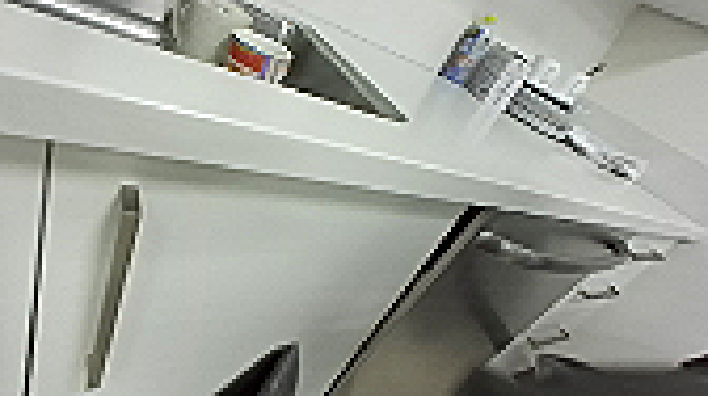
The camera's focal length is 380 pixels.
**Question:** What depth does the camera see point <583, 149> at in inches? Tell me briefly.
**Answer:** 49.0 inches or so.

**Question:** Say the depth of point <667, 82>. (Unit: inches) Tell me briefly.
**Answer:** Approximately 52.6 inches.

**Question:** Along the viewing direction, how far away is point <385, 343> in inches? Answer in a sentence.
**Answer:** It's about 28.0 inches away.

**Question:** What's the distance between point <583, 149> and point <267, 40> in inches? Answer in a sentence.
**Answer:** It comes to 42.5 inches.

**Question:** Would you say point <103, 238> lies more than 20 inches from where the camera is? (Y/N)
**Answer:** N

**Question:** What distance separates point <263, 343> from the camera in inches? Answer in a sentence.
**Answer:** Point <263, 343> sits about 22.1 inches away.

